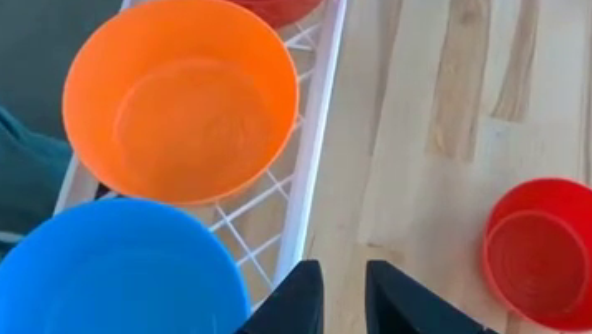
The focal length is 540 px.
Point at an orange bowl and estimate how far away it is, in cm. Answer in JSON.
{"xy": [179, 87], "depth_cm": 30.9}
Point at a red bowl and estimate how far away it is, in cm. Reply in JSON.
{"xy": [559, 253], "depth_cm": 45.0}
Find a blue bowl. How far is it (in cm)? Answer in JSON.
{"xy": [113, 303], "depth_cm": 27.1}
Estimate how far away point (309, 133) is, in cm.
31.6
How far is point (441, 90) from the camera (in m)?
0.497
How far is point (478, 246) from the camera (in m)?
0.453
